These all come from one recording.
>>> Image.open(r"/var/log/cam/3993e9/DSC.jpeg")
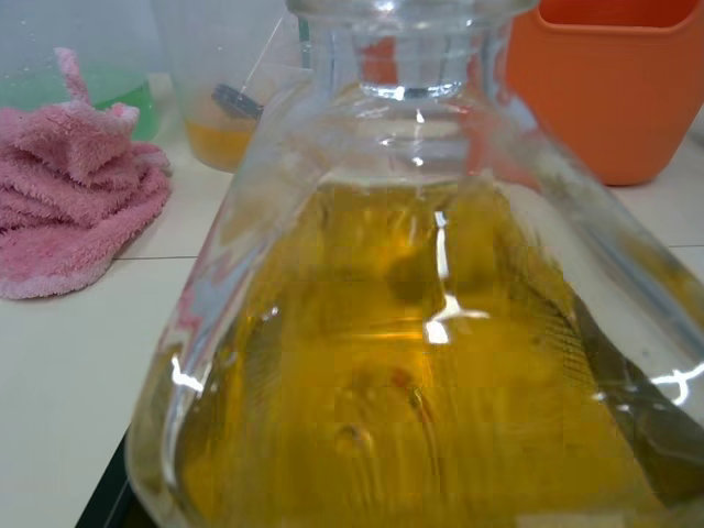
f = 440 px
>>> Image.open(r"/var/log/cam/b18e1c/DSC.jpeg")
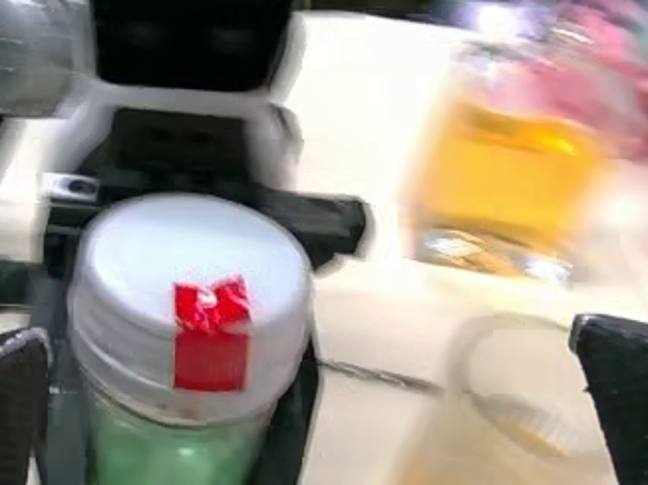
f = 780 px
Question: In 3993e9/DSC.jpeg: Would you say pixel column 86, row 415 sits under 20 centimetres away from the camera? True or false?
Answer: true

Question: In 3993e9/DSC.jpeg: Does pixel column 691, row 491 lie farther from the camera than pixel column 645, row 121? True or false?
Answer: false

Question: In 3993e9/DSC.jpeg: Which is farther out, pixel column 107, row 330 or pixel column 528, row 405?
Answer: pixel column 107, row 330

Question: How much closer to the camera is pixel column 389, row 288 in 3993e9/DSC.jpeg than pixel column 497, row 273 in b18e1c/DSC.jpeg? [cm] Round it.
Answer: 38 centimetres

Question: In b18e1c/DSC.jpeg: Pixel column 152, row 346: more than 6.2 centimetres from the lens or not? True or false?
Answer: true

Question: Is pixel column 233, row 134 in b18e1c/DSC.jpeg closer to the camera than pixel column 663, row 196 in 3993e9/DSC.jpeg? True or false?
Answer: true

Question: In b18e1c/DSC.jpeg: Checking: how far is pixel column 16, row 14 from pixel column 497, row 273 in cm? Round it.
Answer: 31 centimetres

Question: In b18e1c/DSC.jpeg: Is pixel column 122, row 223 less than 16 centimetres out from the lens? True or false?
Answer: true

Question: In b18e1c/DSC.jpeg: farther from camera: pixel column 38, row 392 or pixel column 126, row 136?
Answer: pixel column 126, row 136

